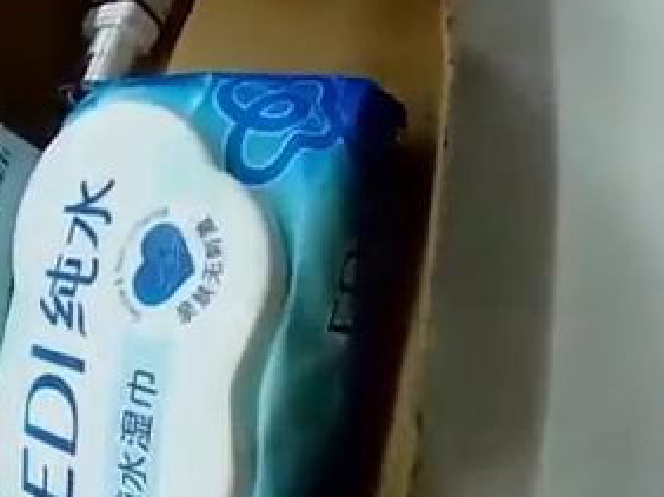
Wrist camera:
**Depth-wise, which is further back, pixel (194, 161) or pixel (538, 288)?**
Pixel (538, 288).

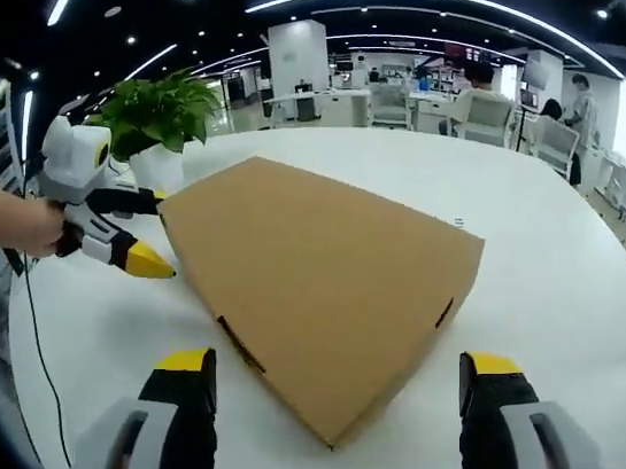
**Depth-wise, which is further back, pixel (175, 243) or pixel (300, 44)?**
Pixel (300, 44).

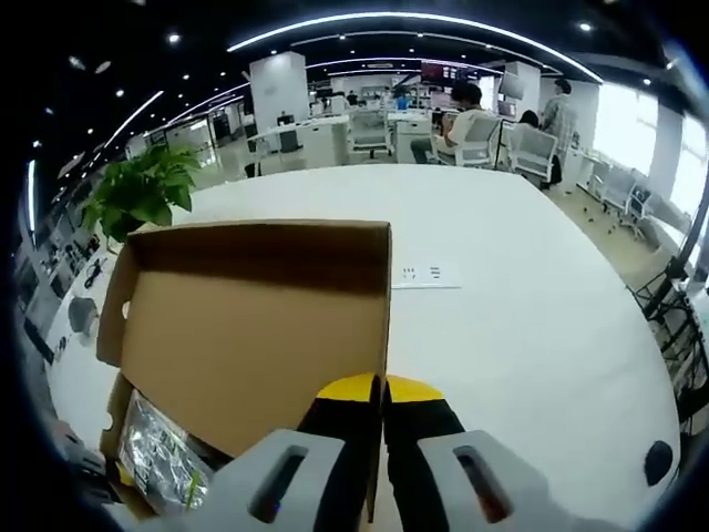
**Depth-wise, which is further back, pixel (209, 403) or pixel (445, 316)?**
Pixel (445, 316).

